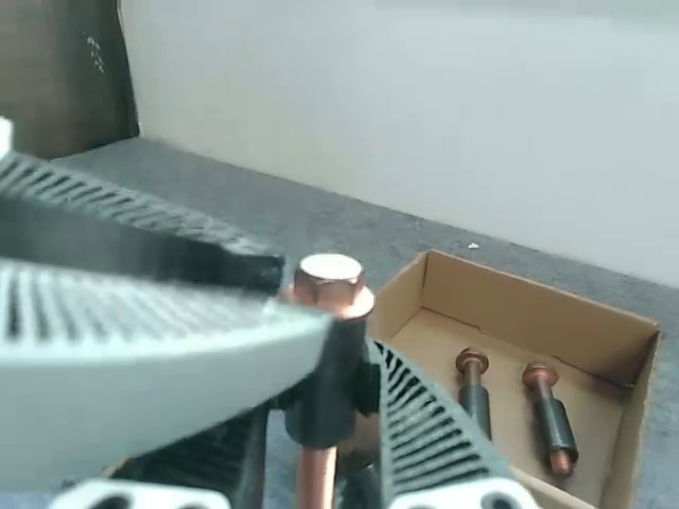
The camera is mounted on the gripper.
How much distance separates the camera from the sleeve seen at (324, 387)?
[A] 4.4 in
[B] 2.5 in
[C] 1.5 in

A

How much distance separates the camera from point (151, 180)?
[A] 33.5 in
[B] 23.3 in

B

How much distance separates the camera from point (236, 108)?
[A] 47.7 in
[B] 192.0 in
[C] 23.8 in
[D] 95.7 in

C

